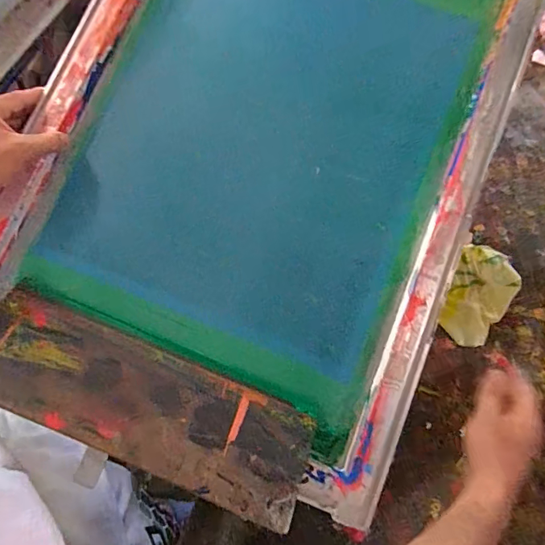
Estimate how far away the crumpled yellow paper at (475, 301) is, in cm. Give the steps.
Edges: (495, 249), (462, 347)
Physical span ≈ 14.1 cm
Apparent span = √((495 - 462)² + (347 - 249)²) = 103 px
Focal length ≈ 420 px
Distance from the camera = focal length × physical span / apparent span = 420 × 14.1 / 103 = 57.5 cm
